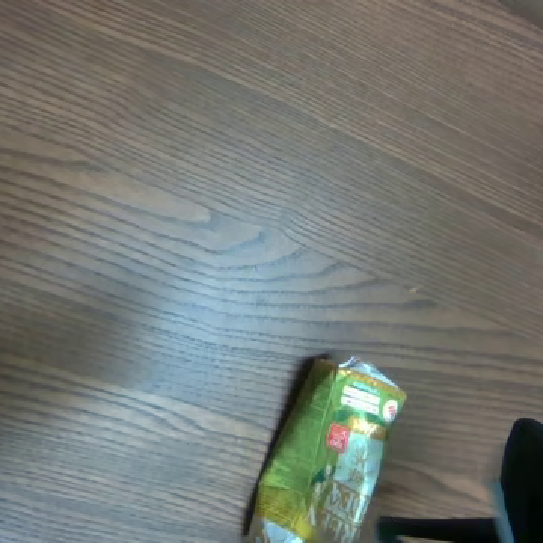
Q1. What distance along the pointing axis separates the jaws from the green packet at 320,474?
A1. Around 0.146 m.

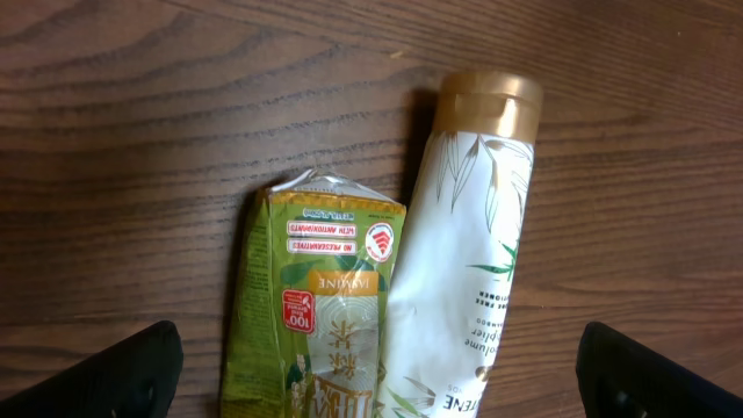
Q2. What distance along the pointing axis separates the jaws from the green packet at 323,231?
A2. Around 0.043 m.

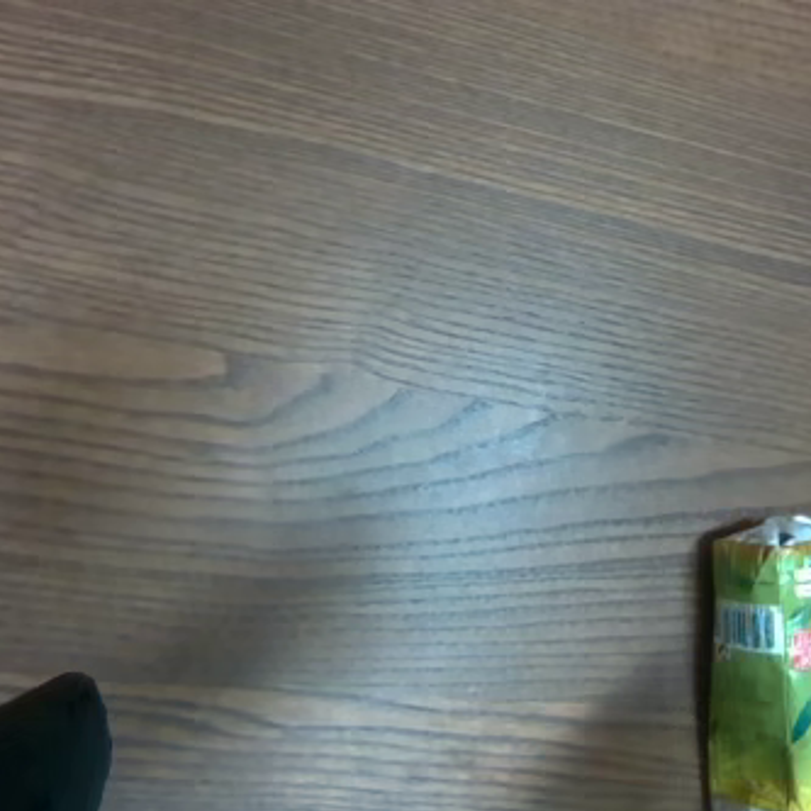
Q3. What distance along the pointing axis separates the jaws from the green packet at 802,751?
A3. Around 0.152 m.

